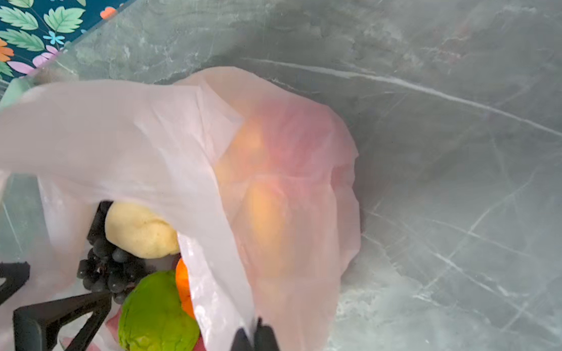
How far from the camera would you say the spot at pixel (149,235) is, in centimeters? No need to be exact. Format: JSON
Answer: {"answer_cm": 28}
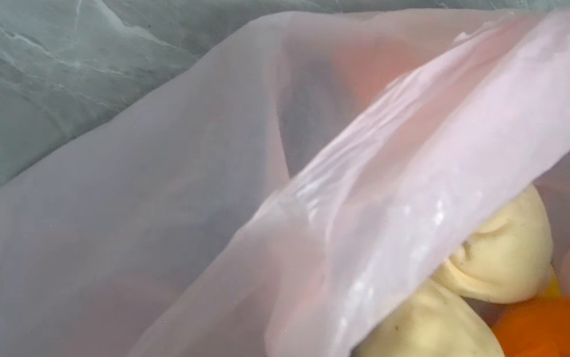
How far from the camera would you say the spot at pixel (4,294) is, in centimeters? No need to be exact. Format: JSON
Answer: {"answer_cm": 14}
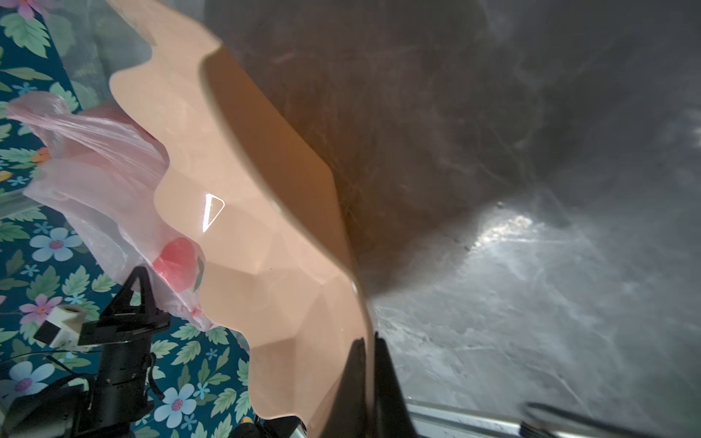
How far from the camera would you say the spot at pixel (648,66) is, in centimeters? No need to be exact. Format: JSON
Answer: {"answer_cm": 6}
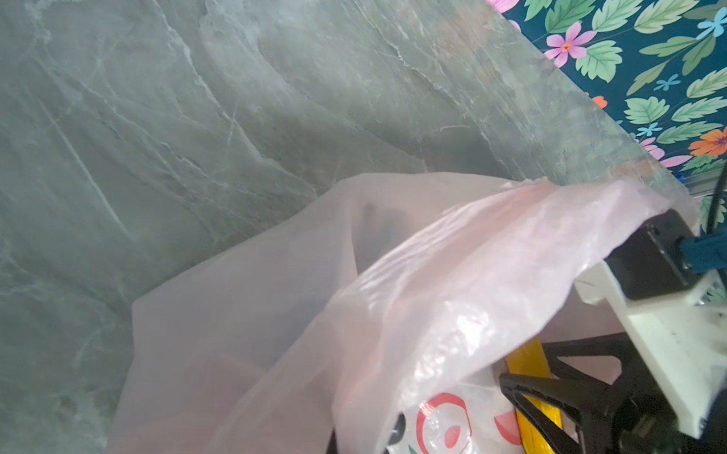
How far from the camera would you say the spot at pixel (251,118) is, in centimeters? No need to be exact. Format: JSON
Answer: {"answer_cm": 19}
